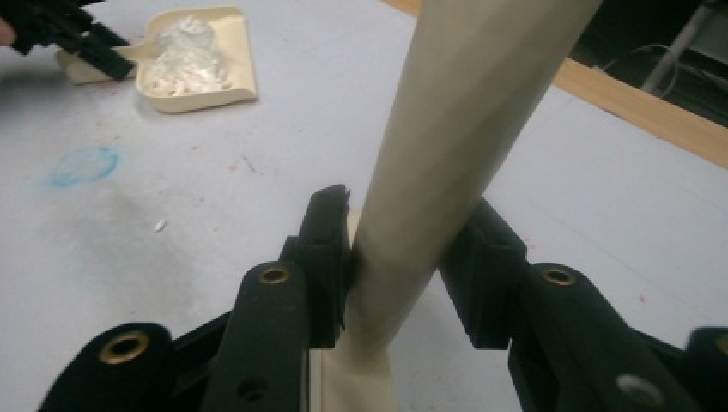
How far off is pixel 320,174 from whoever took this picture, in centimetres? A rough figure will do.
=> 30 centimetres.
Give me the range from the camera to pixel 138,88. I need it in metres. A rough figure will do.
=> 0.34 metres.
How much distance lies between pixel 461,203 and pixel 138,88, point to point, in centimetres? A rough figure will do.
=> 36 centimetres.
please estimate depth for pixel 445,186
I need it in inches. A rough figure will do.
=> 3 inches.
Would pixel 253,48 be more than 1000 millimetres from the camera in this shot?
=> No.
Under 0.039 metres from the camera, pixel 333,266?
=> No.
